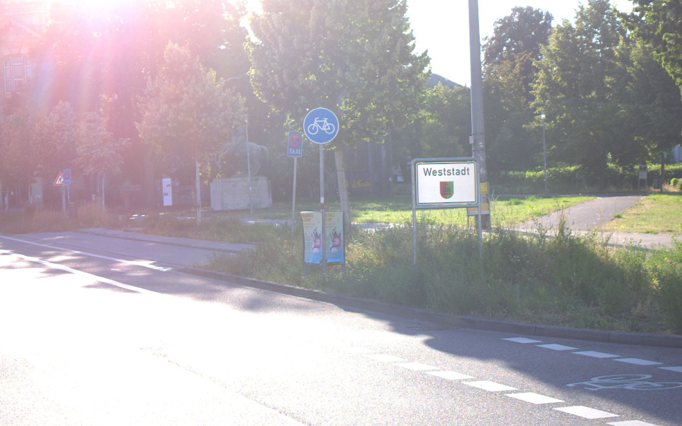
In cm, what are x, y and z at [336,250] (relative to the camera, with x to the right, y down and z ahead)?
(-8, 62, 2069)

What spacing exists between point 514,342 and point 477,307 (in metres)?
1.84

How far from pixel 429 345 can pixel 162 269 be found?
15.0m

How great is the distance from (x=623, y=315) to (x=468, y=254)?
516cm

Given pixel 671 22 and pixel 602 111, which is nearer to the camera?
pixel 671 22

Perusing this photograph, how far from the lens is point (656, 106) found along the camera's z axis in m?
67.9

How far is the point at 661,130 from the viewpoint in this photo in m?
68.2

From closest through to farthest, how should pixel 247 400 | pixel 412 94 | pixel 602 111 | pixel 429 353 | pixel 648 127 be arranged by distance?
1. pixel 247 400
2. pixel 429 353
3. pixel 412 94
4. pixel 648 127
5. pixel 602 111

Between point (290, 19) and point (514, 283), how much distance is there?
522 inches

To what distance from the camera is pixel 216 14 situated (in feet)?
247

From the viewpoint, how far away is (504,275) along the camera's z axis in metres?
18.4

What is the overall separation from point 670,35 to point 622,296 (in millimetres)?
3746

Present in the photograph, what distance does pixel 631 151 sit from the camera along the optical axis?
254 ft

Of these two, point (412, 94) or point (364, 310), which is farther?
point (412, 94)

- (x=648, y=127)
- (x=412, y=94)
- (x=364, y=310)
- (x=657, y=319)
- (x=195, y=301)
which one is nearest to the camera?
(x=657, y=319)

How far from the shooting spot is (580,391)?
10.0 meters

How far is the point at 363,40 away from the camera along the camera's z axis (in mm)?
28263

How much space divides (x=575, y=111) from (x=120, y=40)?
2835 centimetres

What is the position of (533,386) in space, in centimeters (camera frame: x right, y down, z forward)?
(158, 141, 1033)

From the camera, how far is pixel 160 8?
7245 centimetres

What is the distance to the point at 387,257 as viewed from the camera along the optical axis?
72.8 feet

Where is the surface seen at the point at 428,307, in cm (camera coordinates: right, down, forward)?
(114, 122, 1644)
